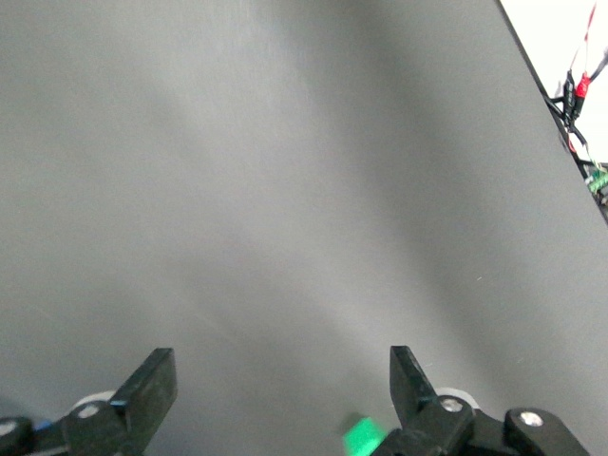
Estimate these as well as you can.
1. I want to know how far the spot at <377, 289> is from the camera. [centimeters]
39.7
2. In this picture, how far from the camera is the green cube at <361, 437>, in centimeters?
41.4
3. Determine whether the spot at <496, 160> is positioned at a distance of less than 22 cm from the camera. (Y/N)
N
